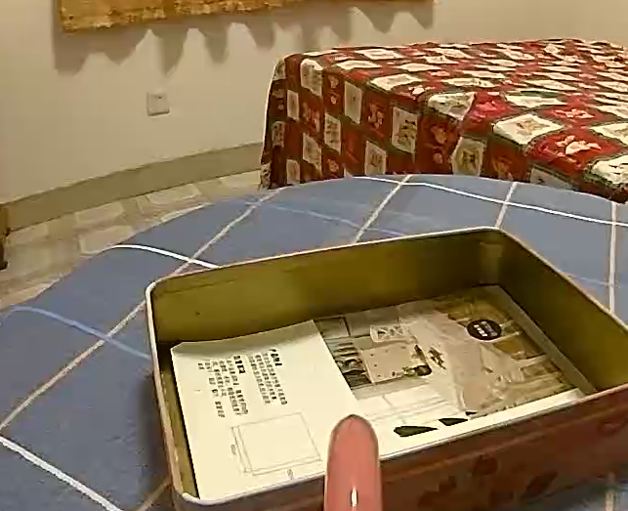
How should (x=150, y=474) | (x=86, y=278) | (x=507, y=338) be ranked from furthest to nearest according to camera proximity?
1. (x=86, y=278)
2. (x=507, y=338)
3. (x=150, y=474)

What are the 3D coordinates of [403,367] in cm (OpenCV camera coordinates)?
(4.5, 5.6, 29.5)

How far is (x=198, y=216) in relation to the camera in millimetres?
461

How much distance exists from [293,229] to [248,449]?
0.22m

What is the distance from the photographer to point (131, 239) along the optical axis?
1.425ft

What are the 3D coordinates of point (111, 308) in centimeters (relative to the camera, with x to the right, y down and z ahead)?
(-12.2, 2.8, 35.0)

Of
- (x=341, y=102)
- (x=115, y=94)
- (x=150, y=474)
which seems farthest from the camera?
(x=115, y=94)

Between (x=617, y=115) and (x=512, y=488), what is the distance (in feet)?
2.46

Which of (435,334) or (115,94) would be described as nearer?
(435,334)

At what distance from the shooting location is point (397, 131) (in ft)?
3.44

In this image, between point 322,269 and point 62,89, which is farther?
point 62,89

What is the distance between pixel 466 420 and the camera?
10.18 inches

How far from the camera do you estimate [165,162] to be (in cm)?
234.4

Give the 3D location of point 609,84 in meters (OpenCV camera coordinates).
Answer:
(0.619, -0.397, 1.152)

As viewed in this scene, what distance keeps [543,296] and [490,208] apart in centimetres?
17.8

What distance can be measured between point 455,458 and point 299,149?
1.38 metres

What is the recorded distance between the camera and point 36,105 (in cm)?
203.4

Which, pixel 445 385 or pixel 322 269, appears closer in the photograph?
pixel 445 385

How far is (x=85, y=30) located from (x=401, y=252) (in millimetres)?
2080

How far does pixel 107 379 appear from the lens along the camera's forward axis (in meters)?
0.29

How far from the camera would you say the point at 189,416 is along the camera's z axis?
261 millimetres

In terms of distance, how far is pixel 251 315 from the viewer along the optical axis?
31.9cm

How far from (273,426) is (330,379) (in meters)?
0.04
